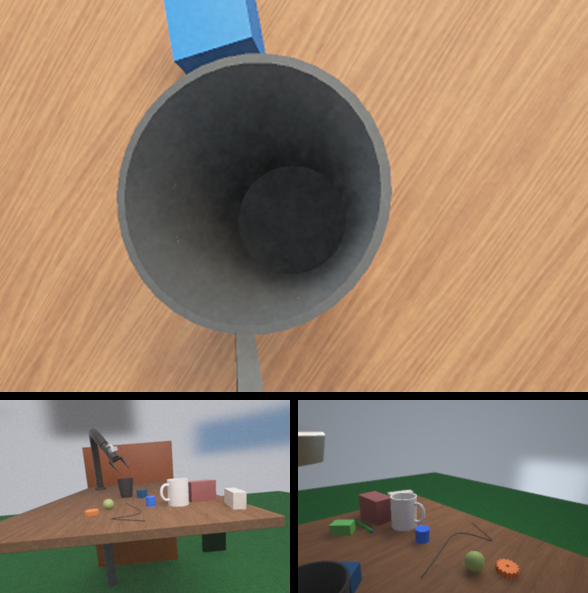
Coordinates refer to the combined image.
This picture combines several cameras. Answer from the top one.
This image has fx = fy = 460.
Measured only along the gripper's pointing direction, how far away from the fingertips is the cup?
141 millimeters

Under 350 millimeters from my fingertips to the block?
Yes

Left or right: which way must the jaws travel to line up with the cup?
Right

